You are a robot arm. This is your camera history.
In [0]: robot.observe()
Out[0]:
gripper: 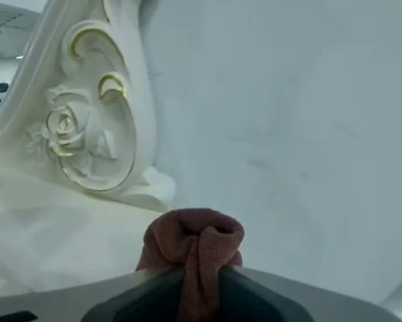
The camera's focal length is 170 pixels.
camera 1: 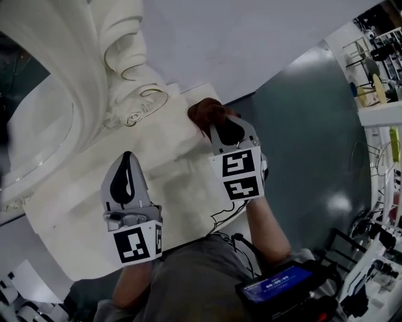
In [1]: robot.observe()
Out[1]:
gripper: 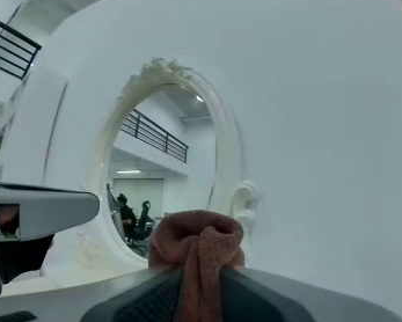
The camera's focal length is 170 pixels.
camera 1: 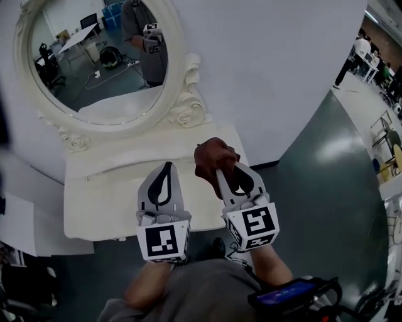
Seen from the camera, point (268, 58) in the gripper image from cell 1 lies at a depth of 46.4 cm.
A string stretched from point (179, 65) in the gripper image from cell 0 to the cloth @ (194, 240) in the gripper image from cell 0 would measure 14.9 cm.
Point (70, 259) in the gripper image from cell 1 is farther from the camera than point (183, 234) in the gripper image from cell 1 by 44.3 cm.
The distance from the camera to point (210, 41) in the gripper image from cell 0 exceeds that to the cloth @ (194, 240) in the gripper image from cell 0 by 4.5 cm.
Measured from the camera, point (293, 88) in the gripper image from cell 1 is 41.7 cm away.
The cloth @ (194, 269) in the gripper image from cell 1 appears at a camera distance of 9.3 cm.
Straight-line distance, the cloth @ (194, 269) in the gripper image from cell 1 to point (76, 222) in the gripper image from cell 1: 10.9 cm.
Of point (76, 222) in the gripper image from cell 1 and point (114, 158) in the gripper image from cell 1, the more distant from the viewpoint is point (114, 158) in the gripper image from cell 1.
